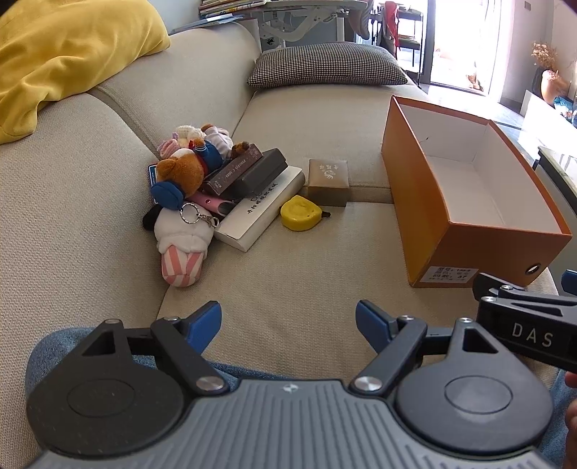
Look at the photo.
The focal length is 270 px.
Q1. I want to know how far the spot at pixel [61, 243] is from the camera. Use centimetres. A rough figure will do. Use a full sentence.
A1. The spot at pixel [61, 243] is at a depth of 22 centimetres.

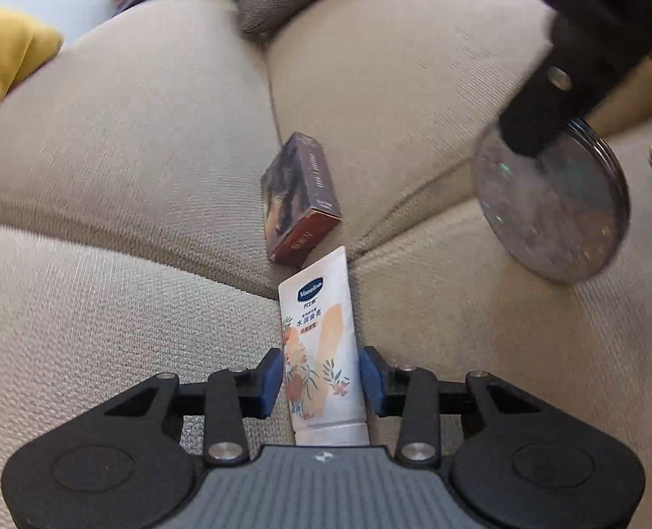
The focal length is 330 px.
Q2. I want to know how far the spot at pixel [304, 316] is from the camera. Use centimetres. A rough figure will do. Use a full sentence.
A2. The spot at pixel [304, 316] is at a depth of 18 centimetres.

